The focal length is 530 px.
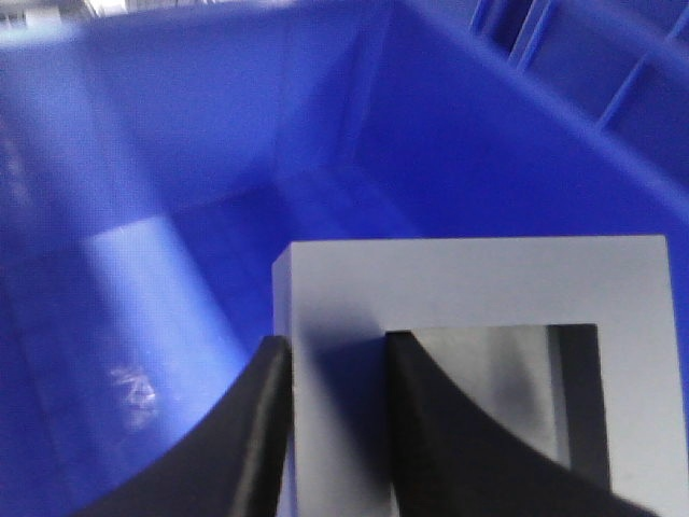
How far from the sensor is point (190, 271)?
1.279 feet

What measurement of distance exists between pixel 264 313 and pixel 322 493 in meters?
0.28

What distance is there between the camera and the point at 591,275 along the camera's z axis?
0.12 m

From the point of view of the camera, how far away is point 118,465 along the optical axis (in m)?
0.30

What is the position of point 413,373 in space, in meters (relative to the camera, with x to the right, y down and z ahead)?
(0.015, 0.024, 0.095)

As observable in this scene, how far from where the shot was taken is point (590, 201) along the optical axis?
312 mm

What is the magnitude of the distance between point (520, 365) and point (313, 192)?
13.76 inches

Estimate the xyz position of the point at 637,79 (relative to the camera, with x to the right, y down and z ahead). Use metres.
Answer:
(0.250, -0.128, 0.432)

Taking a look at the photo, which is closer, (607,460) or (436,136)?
(607,460)

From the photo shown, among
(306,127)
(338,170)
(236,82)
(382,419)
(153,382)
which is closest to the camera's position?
(382,419)

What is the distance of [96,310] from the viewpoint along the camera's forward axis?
0.36 m

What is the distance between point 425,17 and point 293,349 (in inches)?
12.99

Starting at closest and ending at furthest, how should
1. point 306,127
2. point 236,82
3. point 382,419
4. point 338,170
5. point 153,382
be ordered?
point 382,419, point 153,382, point 236,82, point 306,127, point 338,170

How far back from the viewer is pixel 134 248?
0.39 meters

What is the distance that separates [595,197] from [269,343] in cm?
26.3

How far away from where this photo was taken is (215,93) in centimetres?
36.5

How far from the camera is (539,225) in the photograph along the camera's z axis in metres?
0.35

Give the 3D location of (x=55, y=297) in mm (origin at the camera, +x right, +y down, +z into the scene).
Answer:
(-185, 41, 358)

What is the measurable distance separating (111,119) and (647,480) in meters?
0.33

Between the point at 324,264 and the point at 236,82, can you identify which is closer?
the point at 324,264

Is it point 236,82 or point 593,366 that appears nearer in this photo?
point 593,366

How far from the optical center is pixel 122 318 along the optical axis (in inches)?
14.10

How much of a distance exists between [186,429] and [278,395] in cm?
25.3
